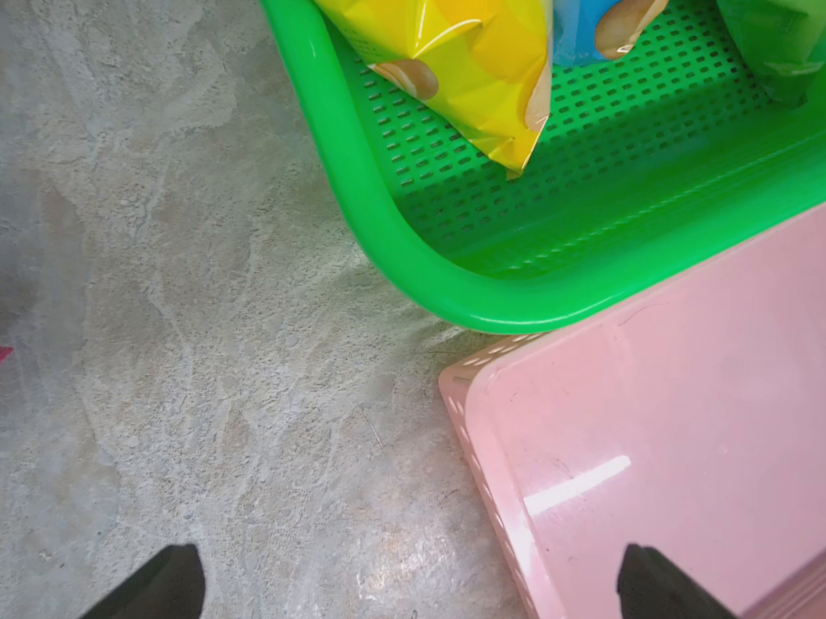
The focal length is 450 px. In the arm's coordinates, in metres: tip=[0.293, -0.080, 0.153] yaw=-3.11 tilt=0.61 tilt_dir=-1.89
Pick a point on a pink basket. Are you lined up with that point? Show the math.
Pink basket: pixel (779, 422)
Where the gripper would land if lowered straight down: (351, 435)
Error right in the picture ≈ 0.271 m
Error up in the picture ≈ -0.005 m, after correcting for the viewing angle (in raw pixels, the point is above the landing spot)
Picture right, in the arm's axes = (cos(yaw), sin(yaw)) = (cos(-3.11), sin(-3.11)) = (-1.000, -0.032)
Picture up, in the arm's axes = (-sin(yaw), cos(yaw)) = (0.032, -1.000)
Move = error right × picture right + error up × picture up = 0.271 × (-1.000, -0.032) + (-0.005) × (0.032, -1.000) = (-0.271, -0.004) m
Goal = tip + move = (0.293, -0.080) + (-0.271, -0.004) = (0.022, -0.084) m
Distance to move = √((-0.271)² + (-0.004)²) = 0.271 m
Lined up (within 0.02 m)? 0.271 ≥ 0.02, so no
